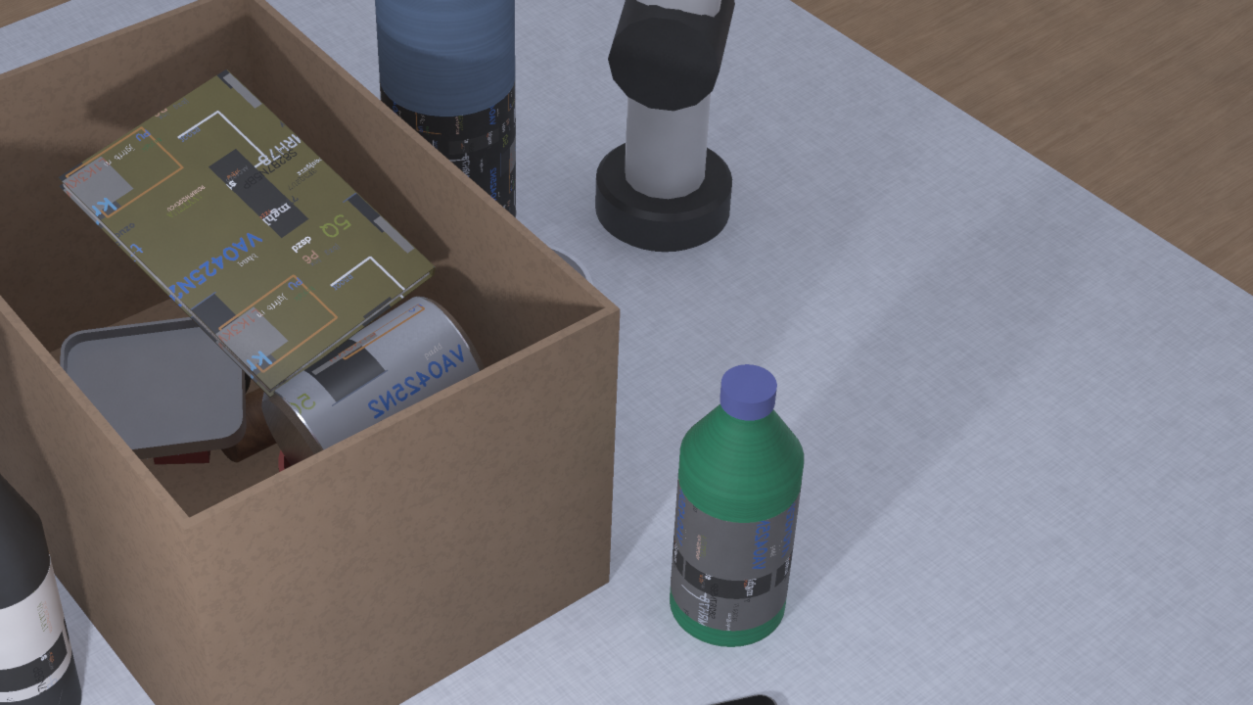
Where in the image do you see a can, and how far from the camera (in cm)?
(370,378), 115.3 cm

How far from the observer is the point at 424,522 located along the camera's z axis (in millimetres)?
1102

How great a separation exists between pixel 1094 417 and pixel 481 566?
0.448 m

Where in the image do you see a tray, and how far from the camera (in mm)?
(160, 386), 1301 mm

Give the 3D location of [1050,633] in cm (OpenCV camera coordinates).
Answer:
(25.0, 16.5, 123.8)

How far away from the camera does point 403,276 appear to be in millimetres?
1196

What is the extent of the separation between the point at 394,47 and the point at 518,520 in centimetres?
33.2

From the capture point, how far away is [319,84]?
50.32 inches

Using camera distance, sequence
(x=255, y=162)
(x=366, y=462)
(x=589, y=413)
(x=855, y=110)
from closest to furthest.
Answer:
(x=366, y=462) → (x=589, y=413) → (x=255, y=162) → (x=855, y=110)

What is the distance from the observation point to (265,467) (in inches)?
51.63

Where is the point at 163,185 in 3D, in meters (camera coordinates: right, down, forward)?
(-0.264, -0.095, 1.200)

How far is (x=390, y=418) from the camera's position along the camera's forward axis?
40.98 inches

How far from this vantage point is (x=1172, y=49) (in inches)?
110.74

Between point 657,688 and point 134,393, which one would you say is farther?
point 134,393

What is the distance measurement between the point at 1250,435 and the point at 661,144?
435 millimetres

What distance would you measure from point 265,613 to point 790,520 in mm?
298

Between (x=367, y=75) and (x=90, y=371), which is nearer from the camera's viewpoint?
(x=90, y=371)

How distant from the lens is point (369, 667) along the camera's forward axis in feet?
3.757

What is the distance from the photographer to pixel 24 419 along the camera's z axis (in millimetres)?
1145
